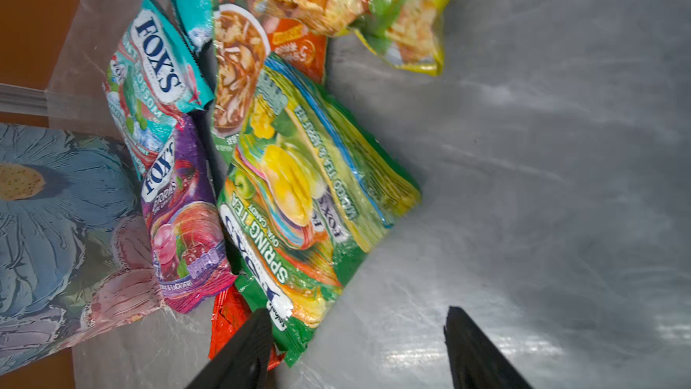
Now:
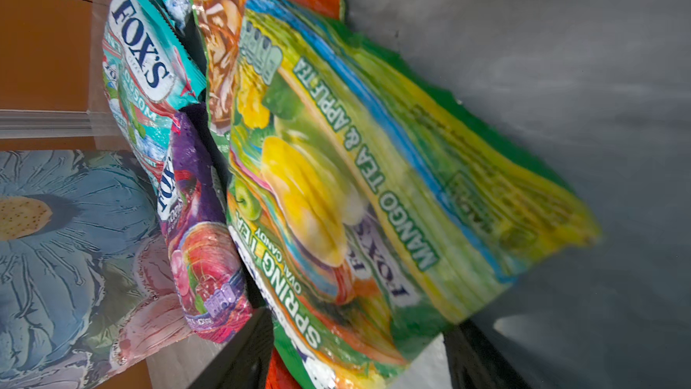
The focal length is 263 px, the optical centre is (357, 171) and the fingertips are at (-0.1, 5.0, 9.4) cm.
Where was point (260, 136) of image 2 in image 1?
[264, 143]
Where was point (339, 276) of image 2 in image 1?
[305, 232]
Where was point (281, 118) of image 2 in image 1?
[282, 135]
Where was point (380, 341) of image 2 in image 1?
[326, 268]
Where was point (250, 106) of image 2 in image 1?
[261, 124]
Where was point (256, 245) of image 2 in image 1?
[247, 216]
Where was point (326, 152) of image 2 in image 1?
[307, 157]
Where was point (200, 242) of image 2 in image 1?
[193, 216]
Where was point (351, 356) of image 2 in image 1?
[307, 283]
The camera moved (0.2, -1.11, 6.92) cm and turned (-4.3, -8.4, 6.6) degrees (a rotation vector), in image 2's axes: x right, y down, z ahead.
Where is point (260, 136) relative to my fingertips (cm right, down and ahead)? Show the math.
Match in image 1: (264, 143)
Lens distortion: small
With the camera's turn undone = (264, 143) rotated by (4.3, 8.4, -6.6) degrees = (301, 133)
Shift in x = 301 - 260 = 41 px
Pixels from centre = 301 - 357 = -56 px
Depth = (focal length * move right - pixels from centre * move ahead) / shift = (263 * 0.2 - (-56) * 6.92) / 41 = (52.6 - (-387.52)) / 41 = 440.12 / 41 = 10.7 cm
Right of the camera = (x - centre x) * depth / focal length = (260 - 357) * 10.7 / 263 = -3.9 cm
Down from the camera = (y - centre y) * depth / focal length = (136 - 171) * 10.7 / 263 = -1.4 cm
From the fingertips = (right, down, depth) - fingertips = (-3.9, -1.4, 10.7) - (-0.1, 5.0, 9.4) = (-3.8, -6.4, 1.3) cm
Would the fingertips close on that exact spot? no
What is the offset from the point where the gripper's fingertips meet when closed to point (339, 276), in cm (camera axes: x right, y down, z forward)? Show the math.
Match in image 1: (305, 232)
Lens distortion: small
With the camera's turn undone = (305, 232) rotated by (4.3, 8.4, -6.6) degrees = (351, 214)
Shift in y = 214 - 276 = -62 px
Pixels from centre = 214 - 171 = 43 px
Depth = (focal length * move down - pixels from centre * move ahead) / shift = (263 * (-1.11) - 43 * 6.92) / (-62) = (-291.93 - 297.56) / (-62) = -589.49 / (-62) = 9.5 cm
Right of the camera ≈ -0.7 cm
Down from the camera ≈ 3.6 cm
From the fingertips = (right, down, depth) - fingertips = (-0.7, 3.6, 9.5) - (-0.1, 5.0, 9.4) = (-0.6, -1.4, 0.1) cm
Would the fingertips close on that exact spot? maybe
